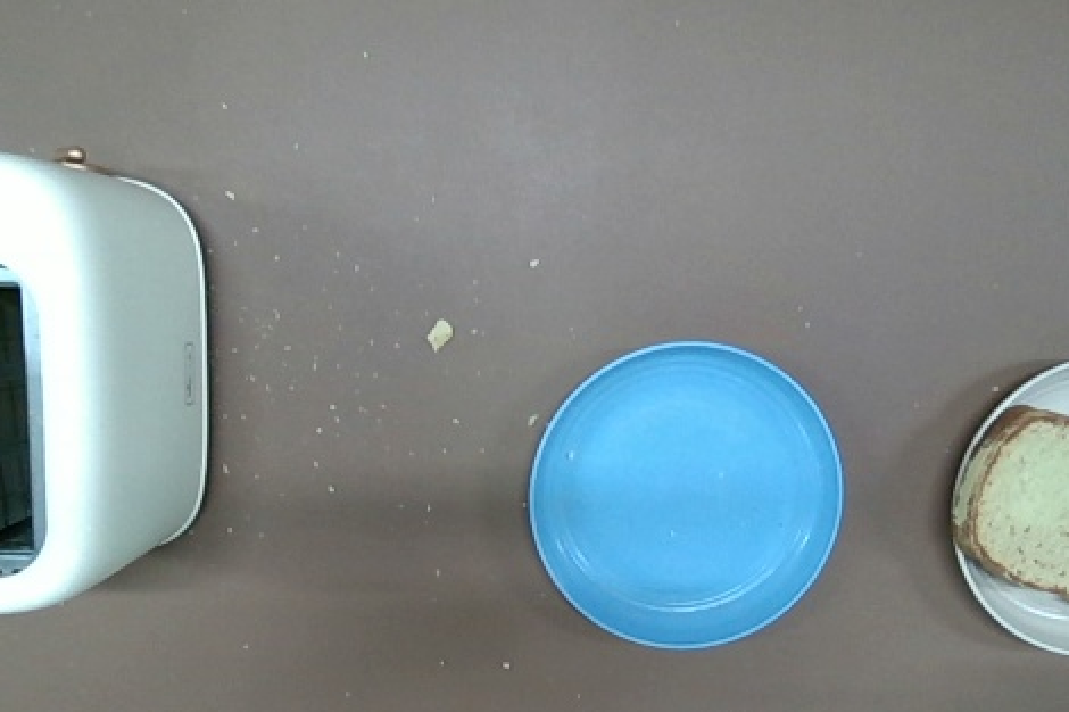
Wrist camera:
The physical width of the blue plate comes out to 196 mm.
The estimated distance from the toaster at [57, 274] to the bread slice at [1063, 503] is 585 mm.
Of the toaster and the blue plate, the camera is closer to the toaster.
